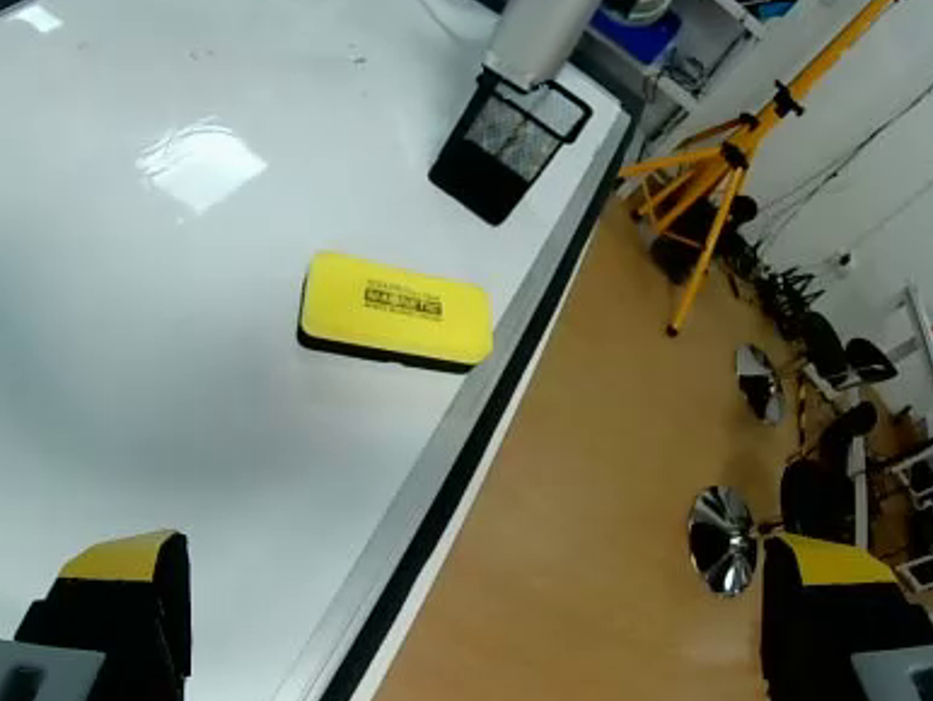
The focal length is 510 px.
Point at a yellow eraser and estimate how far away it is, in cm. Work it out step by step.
Pixel: (371, 310)
Edges: (302, 297), (488, 328)
Span in the image = √((488 − 302)² + (328 − 297)²) = 189 px
True span ≈ 10.8 cm
Distance from the camera = focal length × true span / span in the image = 510 × 10.8 / 189 = 29.1 cm
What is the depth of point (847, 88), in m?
1.69
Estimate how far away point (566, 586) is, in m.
1.11
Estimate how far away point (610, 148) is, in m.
0.57
